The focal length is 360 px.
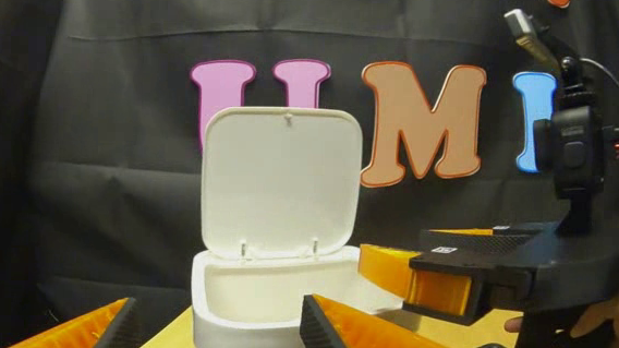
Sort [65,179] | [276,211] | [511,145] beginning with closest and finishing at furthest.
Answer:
1. [276,211]
2. [65,179]
3. [511,145]

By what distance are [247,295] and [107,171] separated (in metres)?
0.533

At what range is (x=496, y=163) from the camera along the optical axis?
79.7 centimetres

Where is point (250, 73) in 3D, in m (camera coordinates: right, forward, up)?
(-0.126, 0.727, 0.252)

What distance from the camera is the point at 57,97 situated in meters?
0.643

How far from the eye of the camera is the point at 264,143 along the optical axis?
37.9 centimetres

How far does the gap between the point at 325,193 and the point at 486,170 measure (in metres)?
0.581

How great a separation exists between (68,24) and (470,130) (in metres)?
1.056

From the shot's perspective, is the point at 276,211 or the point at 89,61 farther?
the point at 89,61

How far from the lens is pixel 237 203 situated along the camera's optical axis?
0.383 m

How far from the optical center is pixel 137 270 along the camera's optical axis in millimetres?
766

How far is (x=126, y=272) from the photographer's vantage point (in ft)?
2.495

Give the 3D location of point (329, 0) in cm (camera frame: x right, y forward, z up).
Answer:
(7.0, 72.6, 45.7)

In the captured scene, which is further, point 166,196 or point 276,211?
point 166,196

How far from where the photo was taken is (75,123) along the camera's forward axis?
66.9 centimetres

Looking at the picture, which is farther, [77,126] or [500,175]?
[500,175]

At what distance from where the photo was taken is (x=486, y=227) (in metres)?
0.825

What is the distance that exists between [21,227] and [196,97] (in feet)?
1.818

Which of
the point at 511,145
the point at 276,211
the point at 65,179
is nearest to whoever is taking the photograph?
the point at 276,211

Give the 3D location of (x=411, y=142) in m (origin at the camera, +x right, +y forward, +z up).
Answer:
(0.236, 0.766, 0.075)

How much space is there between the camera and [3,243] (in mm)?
508

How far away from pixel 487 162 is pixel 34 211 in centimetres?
113.6

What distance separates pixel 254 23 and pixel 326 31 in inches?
6.62
